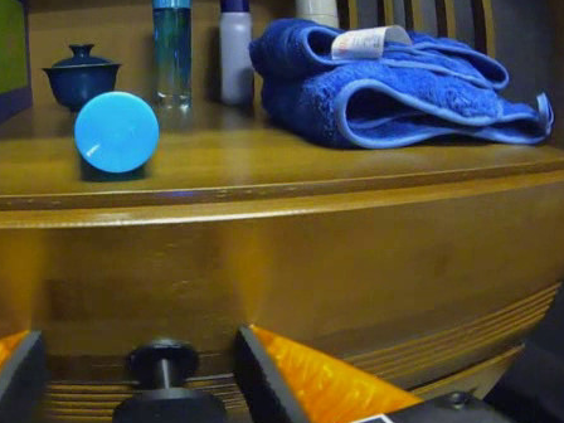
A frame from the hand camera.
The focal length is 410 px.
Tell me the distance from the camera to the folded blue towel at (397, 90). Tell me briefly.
Its depth is about 0.201m.

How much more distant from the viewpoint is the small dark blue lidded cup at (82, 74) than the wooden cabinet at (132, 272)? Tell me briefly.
It's 0.177m farther away.

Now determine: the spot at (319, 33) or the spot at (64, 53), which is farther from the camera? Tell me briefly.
Looks like the spot at (64, 53).

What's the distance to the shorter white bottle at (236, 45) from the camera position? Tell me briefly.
About 0.358m.

